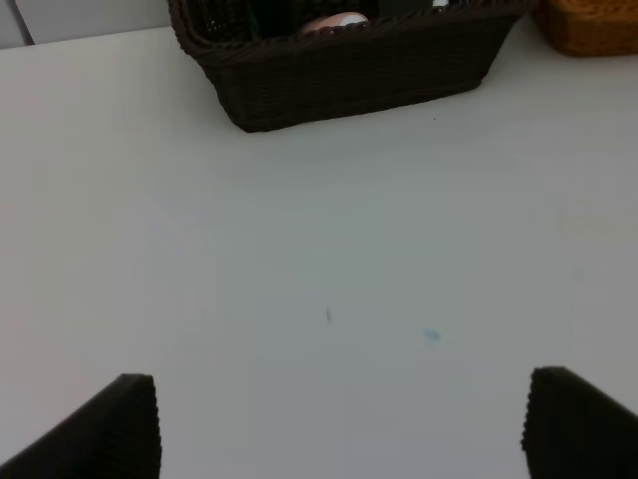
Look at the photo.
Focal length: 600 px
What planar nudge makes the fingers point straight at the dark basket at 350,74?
Right: 1.9 cm / up: 1.1 cm.

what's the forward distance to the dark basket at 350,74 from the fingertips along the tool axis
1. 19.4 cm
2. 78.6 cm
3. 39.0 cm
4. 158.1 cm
3

